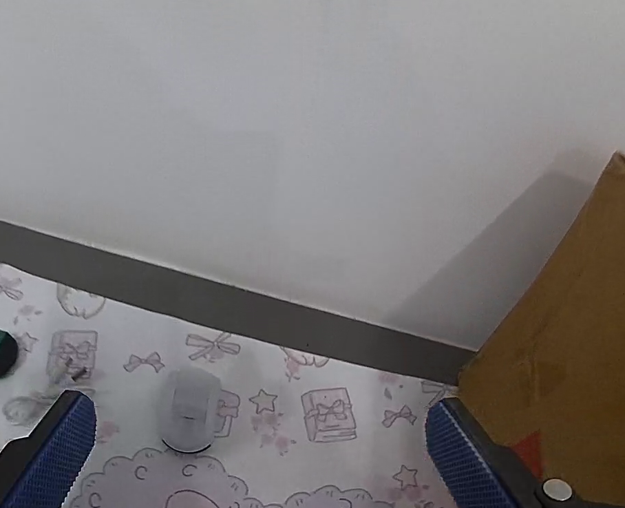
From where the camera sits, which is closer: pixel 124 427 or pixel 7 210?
pixel 124 427

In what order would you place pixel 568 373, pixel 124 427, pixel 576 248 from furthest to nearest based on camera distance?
pixel 124 427 → pixel 576 248 → pixel 568 373

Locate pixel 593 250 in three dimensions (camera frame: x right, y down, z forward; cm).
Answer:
(15.6, -0.4, 19.7)

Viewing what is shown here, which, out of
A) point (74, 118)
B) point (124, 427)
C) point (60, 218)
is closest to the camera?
point (124, 427)

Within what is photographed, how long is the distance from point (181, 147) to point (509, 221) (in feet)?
0.752

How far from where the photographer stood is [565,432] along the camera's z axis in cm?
17.8

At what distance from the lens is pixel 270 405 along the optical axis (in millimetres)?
283

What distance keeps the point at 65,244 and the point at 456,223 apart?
0.330 metres

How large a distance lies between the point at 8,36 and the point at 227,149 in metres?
0.189

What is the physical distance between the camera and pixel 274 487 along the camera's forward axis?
0.789ft

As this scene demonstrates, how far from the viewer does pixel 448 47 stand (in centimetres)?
20.6

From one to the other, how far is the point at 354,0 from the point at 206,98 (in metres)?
0.109

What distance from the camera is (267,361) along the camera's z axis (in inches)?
12.14

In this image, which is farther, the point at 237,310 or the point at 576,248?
the point at 237,310

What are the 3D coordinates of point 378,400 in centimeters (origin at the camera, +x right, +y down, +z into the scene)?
(5.1, 10.9, 30.5)

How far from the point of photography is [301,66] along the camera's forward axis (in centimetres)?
22.7

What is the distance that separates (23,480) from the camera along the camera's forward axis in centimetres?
6.1

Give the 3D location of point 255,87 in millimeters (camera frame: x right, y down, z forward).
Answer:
(-32, -99, 238)

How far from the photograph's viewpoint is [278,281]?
0.346 metres

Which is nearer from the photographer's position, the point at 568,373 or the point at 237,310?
the point at 568,373

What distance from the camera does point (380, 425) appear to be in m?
0.290

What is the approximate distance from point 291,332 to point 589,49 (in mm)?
294

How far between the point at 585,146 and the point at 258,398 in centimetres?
27.9
